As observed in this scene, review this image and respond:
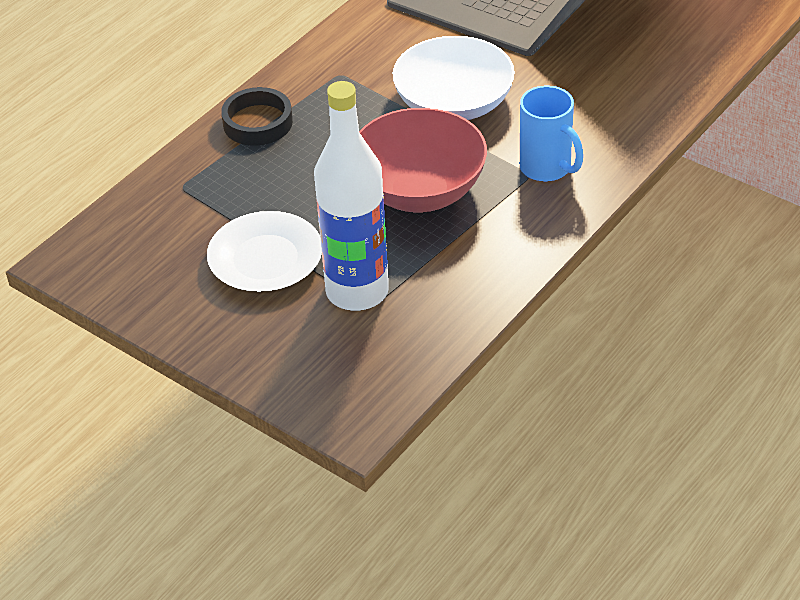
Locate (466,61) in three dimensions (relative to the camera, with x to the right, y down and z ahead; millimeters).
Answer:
(91, -325, 2271)

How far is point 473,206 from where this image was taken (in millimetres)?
2094

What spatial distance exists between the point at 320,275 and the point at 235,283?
0.104m

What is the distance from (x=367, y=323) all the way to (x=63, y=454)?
0.885 meters

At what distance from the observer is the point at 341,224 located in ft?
6.154

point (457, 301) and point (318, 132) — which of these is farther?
point (318, 132)

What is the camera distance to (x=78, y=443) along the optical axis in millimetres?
2673

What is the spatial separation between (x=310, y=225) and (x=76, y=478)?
786 millimetres

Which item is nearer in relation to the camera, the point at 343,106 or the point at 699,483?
the point at 343,106

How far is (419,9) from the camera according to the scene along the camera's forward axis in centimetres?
237.4

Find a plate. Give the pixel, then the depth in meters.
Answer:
(264, 251), 2.045 meters

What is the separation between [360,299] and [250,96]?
0.419 meters

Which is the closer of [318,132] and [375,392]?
[375,392]

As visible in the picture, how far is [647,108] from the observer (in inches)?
87.36

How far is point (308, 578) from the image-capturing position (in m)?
2.473

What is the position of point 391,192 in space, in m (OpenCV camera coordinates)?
(-0.010, -0.131, 2.023)

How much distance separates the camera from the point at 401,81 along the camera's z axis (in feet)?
7.323

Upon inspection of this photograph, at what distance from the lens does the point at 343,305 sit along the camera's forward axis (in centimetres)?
197.2
